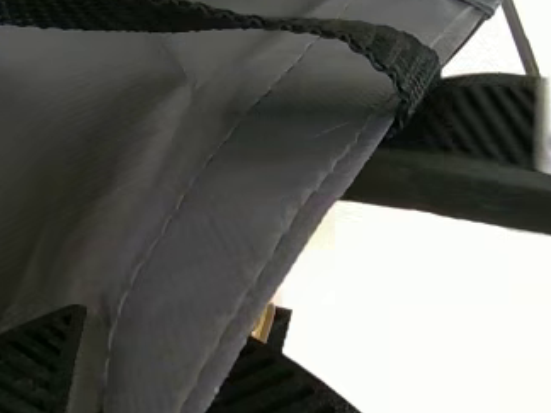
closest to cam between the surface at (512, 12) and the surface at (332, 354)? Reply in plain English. Between the surface at (332, 354) and the surface at (512, 12), the nearer to the camera turns out to be the surface at (332, 354).
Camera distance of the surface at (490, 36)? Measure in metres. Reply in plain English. The distance from the camera to the surface at (490, 36) is 0.549 m.
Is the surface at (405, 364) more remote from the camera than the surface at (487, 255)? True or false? False.
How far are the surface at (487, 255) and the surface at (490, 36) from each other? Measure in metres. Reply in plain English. The surface at (487, 255) and the surface at (490, 36) are 0.181 m apart.
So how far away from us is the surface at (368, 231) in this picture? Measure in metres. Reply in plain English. The distance between the lens and the surface at (368, 231) is 0.419 m.
